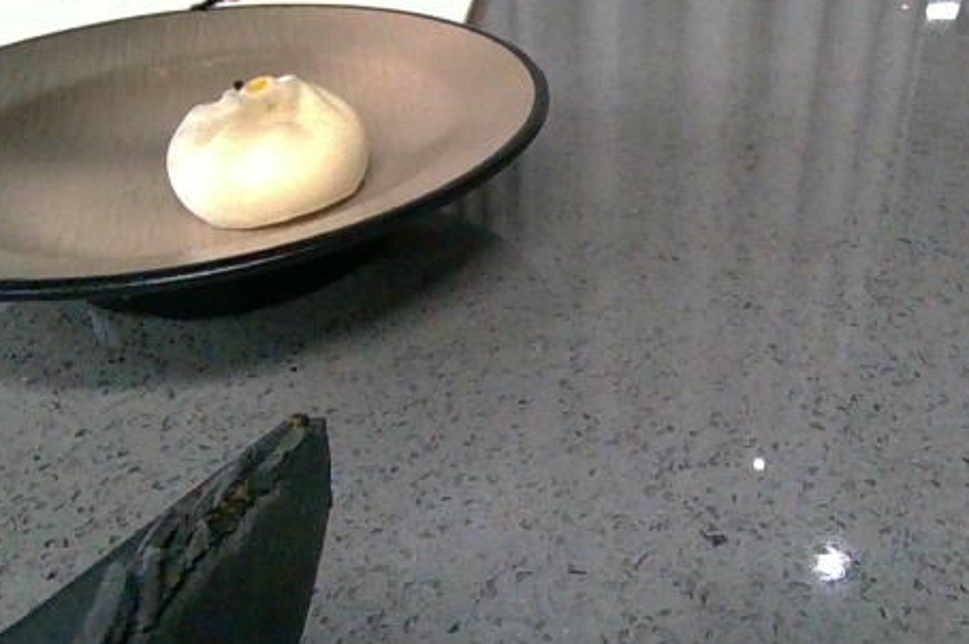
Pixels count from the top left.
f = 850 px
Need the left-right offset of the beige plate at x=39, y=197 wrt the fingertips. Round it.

Approximately 8 inches to the left.

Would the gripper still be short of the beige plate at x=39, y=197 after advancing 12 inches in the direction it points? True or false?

false

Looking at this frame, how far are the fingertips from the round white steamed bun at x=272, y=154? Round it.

About 7 inches from the round white steamed bun at x=272, y=154.

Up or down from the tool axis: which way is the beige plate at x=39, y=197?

For pointing at the beige plate at x=39, y=197, the required vertical shift in the gripper frame is down.

